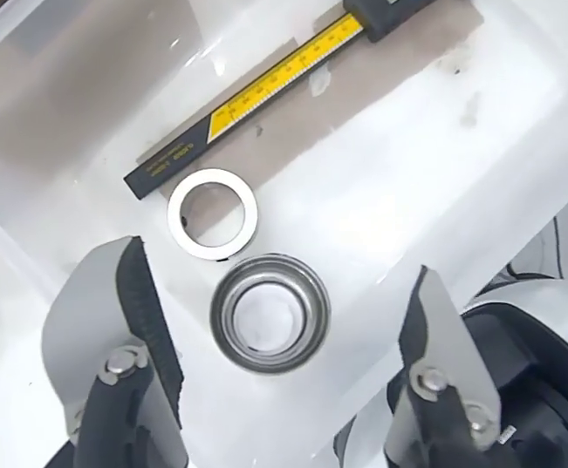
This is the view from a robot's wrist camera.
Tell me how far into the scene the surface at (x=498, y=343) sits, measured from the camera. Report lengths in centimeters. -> 69.2 centimeters from the camera.
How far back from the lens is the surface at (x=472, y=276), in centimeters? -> The camera is 14.7 centimeters from the surface at (x=472, y=276).
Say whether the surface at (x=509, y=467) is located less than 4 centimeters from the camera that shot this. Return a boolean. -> false
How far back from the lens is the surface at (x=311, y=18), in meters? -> I'd say 0.258 meters.
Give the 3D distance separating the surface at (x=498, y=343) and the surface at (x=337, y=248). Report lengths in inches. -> Approximately 23.3 inches.
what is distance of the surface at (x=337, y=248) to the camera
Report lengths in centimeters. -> The surface at (x=337, y=248) sits about 24.2 centimeters away.
